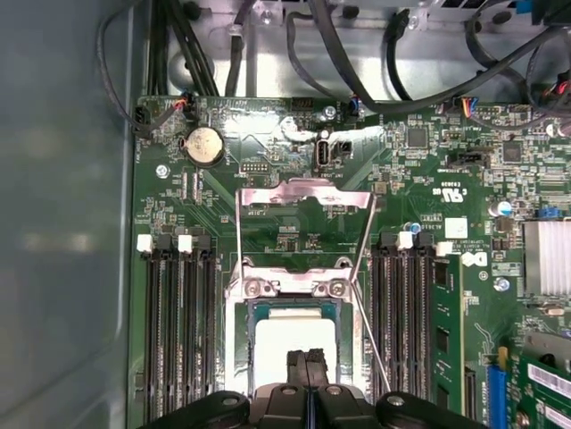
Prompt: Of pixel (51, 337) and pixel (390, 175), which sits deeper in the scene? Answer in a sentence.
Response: Between pixel (51, 337) and pixel (390, 175), the object deeper in the scene is pixel (390, 175).

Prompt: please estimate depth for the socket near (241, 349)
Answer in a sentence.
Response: In camera coordinates, the socket near (241, 349) has a depth of 19.5 cm.

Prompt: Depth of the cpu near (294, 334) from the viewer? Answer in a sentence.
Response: The camera depth at the cpu near (294, 334) is 19.0 cm.

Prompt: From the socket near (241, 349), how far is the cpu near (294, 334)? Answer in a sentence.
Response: The distance of the socket near (241, 349) from the cpu near (294, 334) is about 3.1 cm.

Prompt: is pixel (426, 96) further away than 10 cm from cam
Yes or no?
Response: yes

